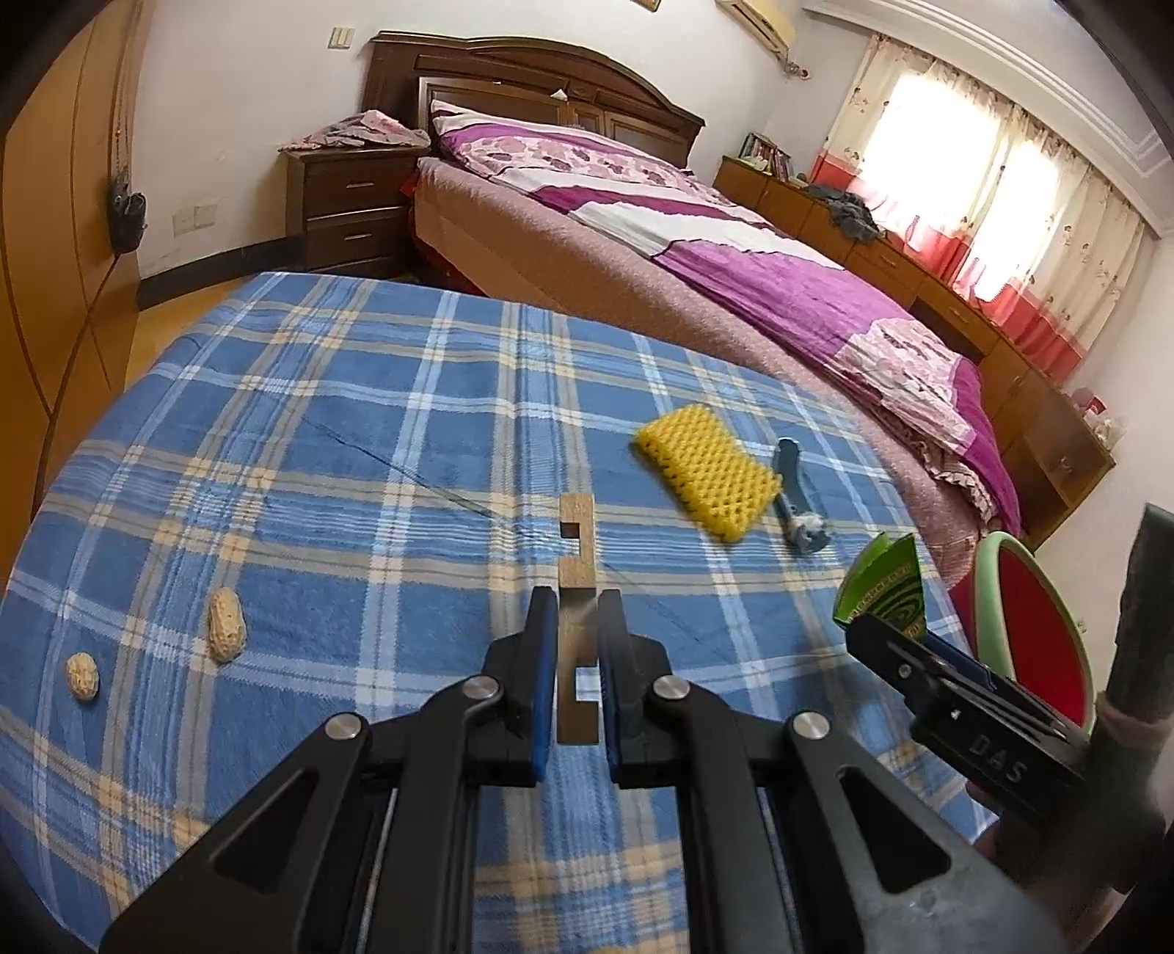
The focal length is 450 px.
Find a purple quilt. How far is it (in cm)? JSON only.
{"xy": [719, 246], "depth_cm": 92.5}
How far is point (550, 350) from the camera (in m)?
0.30
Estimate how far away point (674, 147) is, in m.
2.15
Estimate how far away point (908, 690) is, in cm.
12.1
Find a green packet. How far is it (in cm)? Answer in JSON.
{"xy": [882, 581], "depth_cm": 16.7}
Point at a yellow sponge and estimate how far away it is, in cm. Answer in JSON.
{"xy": [723, 488], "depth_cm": 23.4}
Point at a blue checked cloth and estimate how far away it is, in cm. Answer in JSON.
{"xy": [352, 455], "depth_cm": 19.1}
